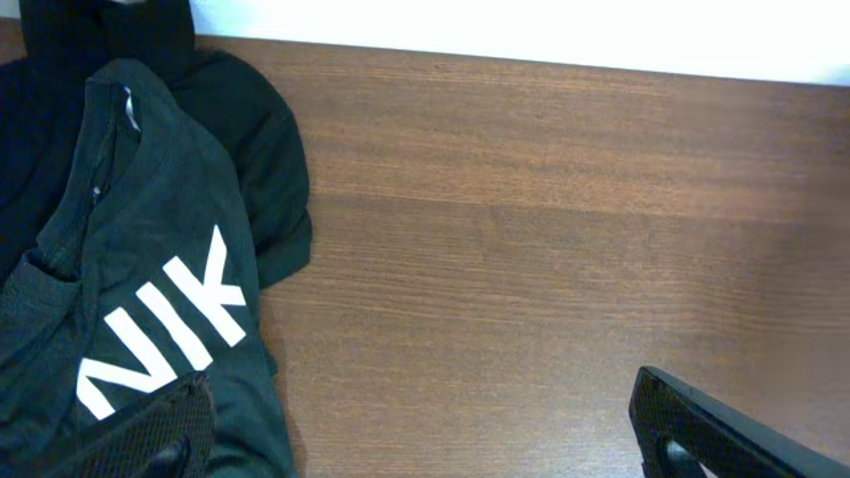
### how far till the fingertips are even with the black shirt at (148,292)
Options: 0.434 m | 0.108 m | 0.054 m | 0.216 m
0.216 m

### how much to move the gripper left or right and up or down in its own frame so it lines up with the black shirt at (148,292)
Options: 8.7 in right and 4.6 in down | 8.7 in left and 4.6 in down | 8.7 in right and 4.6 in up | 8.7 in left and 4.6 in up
8.7 in left and 4.6 in down

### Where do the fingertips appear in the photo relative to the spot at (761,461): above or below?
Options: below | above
above

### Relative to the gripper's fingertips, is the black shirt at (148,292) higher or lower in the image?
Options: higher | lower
higher

